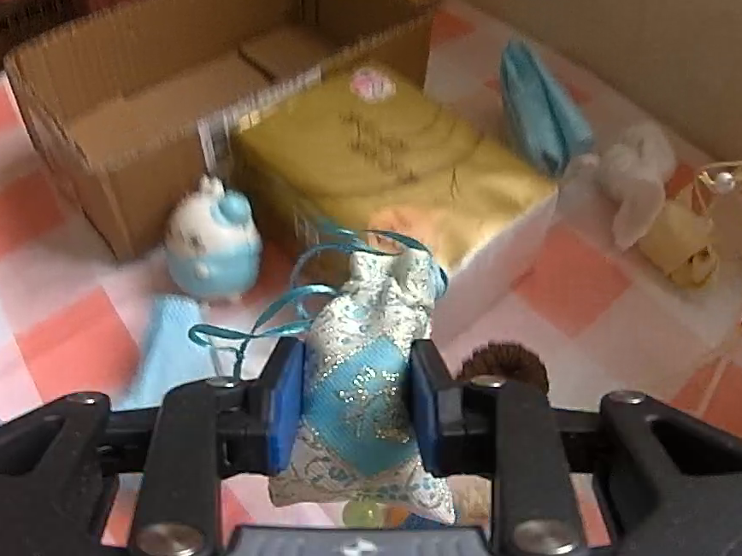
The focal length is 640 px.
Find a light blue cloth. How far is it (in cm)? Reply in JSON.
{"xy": [541, 108], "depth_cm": 34.5}
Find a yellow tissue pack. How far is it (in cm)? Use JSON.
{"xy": [391, 159], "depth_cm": 29.0}
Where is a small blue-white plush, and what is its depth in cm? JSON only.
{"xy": [216, 248], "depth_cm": 28.1}
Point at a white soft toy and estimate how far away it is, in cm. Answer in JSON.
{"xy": [639, 176], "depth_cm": 31.5}
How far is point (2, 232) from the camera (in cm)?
33.7
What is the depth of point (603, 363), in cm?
28.4
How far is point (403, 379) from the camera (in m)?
0.134
